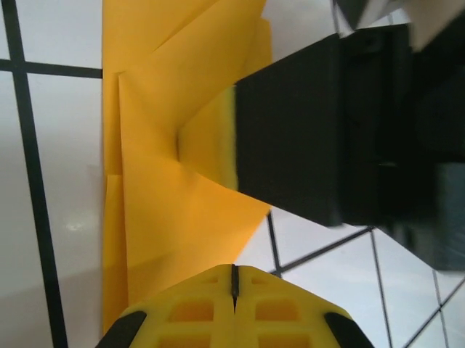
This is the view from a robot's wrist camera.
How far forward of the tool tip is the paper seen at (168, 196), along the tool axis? Measured along the approach axis, the fingertips are short of the paper seen at (168, 196) by 3.4cm.
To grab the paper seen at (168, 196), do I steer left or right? From the hand's current position, the paper seen at (168, 196) is to the left.
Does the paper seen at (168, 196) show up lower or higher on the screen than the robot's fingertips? The paper seen at (168, 196) is higher in the shot.
